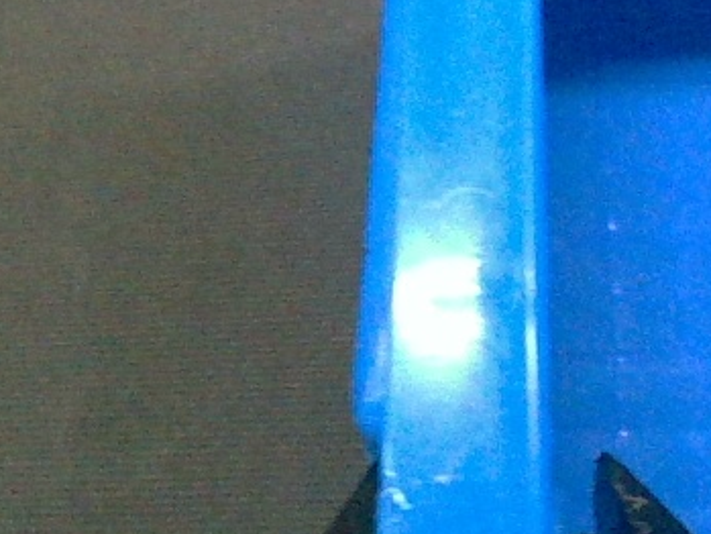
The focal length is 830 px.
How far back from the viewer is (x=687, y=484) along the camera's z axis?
0.699 ft

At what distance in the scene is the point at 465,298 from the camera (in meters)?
0.080

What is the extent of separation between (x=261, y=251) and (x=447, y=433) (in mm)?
204

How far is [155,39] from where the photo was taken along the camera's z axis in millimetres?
326

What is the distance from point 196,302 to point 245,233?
0.028m

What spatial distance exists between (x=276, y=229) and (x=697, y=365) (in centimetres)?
13.9

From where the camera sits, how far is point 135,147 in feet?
0.991

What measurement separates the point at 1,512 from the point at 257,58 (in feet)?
0.582

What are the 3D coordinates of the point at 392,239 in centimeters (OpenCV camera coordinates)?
(0.4, -0.3, 7.9)

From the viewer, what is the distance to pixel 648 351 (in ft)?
0.756

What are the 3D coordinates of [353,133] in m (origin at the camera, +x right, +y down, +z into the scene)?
(0.000, -0.046, 0.289)

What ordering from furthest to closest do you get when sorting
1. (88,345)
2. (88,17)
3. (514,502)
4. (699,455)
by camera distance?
(88,17) → (88,345) → (699,455) → (514,502)

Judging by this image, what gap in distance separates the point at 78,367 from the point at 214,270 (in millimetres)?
52

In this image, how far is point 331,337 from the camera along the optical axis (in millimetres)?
254

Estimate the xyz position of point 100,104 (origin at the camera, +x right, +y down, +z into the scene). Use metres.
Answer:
(-0.093, -0.060, 0.314)

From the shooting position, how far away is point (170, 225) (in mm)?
283

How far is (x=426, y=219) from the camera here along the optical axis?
0.253ft

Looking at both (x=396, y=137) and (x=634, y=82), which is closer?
(x=396, y=137)

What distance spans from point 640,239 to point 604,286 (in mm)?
20

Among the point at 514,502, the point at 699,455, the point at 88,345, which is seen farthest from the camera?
the point at 88,345

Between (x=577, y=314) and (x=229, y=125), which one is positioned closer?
(x=577, y=314)

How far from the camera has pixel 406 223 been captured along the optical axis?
0.253 feet

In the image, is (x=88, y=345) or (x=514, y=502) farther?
(x=88, y=345)
